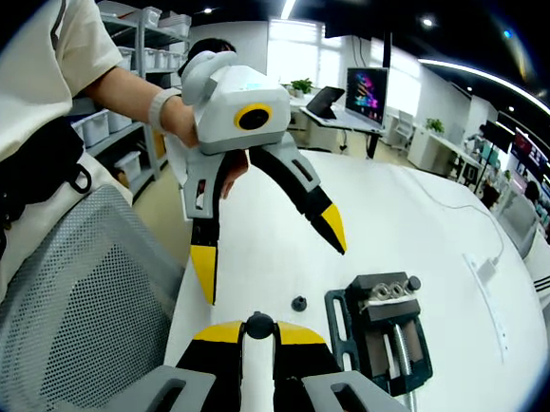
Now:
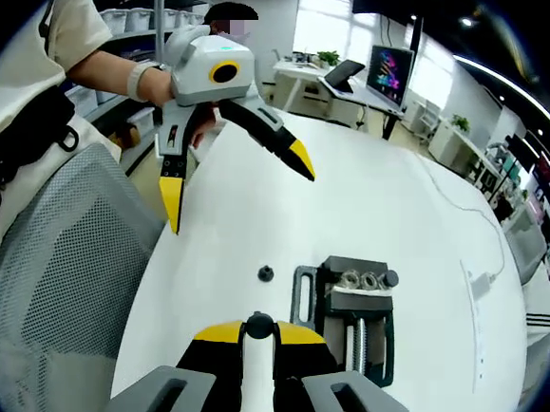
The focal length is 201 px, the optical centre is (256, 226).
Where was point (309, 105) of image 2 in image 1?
hidden
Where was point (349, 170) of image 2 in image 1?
[348, 194]
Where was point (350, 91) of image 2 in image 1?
[334, 117]
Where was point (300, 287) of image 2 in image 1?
[333, 310]
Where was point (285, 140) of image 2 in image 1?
moved
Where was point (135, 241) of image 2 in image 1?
[157, 292]
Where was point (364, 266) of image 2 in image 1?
[388, 278]
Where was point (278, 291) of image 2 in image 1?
[314, 317]
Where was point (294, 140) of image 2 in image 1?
moved
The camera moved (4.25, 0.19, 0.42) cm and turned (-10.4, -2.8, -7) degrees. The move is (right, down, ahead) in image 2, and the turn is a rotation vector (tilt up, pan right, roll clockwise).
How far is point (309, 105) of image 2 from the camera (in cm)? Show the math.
Same point in image 1: hidden, so can't triangulate
Depth by eye ≈ 280.6 cm
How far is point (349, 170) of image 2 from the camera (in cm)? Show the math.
Same point in image 1: (348, 194)
Lens distortion: too large to triangulate
Depth by eye ≈ 38.6 cm
